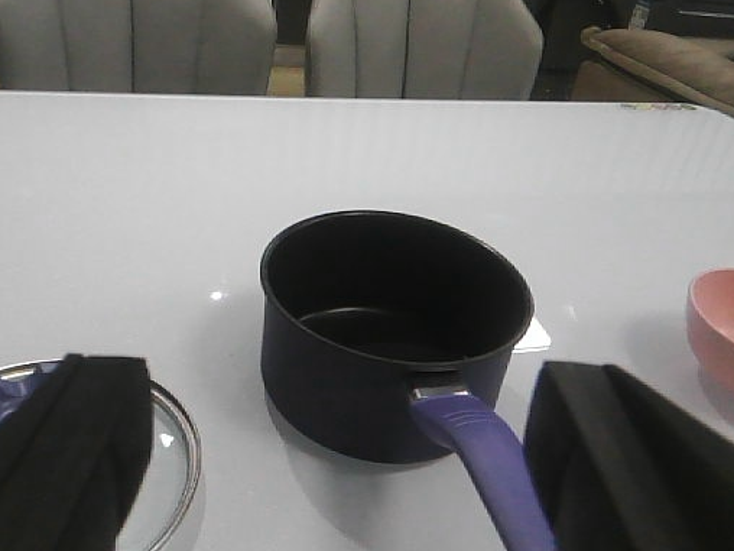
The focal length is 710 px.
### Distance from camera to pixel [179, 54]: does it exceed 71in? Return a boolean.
false

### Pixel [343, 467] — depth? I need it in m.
0.428m

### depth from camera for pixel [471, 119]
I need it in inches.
37.6in

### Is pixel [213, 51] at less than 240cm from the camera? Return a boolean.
true

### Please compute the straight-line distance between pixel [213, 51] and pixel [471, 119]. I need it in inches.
20.3in

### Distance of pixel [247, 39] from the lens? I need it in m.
1.191m

